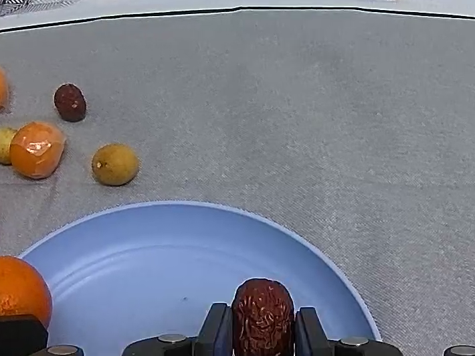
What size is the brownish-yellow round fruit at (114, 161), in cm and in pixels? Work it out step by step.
Physical size: about 2.6 cm
Opposite edges: (114, 143), (114, 185)
Size in pixels = 185 - 143 = 42 px
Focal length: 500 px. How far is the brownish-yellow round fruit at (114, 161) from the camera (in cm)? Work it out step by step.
Distance from the camera = focal length * physical size / size in pixels = 500 * 2.6 / 42 = 31.0 cm
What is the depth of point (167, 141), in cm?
32.7
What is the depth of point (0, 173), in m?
0.314
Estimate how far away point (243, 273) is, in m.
0.252
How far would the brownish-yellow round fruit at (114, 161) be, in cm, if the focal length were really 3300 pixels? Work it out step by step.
Distance from the camera = focal length * physical size / size in pixels = 3300 * 2.6 / 42 = 204.3 cm
